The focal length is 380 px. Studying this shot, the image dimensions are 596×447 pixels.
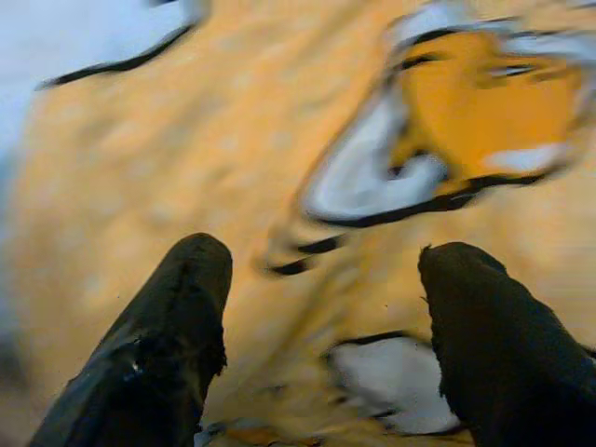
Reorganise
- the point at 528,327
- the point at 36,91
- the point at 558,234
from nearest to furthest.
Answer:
the point at 528,327 < the point at 558,234 < the point at 36,91

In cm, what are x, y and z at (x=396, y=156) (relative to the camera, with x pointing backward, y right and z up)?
(-19.1, 4.9, 3.2)

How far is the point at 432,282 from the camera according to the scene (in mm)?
99

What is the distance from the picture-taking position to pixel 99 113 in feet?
0.737

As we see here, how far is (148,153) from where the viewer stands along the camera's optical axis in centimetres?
21.8

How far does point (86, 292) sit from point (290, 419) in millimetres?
147

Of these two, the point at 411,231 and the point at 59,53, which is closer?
the point at 411,231

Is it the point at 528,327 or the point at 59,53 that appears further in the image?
the point at 59,53

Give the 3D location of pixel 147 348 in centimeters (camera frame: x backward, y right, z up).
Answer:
(-6.2, -2.5, -2.1)

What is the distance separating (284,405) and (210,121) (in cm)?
18.0

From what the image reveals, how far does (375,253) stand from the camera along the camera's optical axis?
18.8cm

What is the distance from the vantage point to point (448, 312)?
88mm

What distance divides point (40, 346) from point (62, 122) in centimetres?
13.1

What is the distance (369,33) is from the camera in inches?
9.38

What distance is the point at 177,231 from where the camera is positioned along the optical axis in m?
0.210

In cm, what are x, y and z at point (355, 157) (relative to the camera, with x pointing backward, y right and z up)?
(-19.2, 2.9, 3.1)

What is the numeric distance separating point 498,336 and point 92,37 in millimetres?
278

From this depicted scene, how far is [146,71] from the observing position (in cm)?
23.6

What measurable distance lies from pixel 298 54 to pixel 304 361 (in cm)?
18.8

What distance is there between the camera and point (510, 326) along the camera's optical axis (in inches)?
2.65

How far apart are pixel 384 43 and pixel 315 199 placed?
0.116 metres

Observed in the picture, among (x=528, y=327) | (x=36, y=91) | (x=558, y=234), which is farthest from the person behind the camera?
(x=36, y=91)

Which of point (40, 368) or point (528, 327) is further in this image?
point (40, 368)
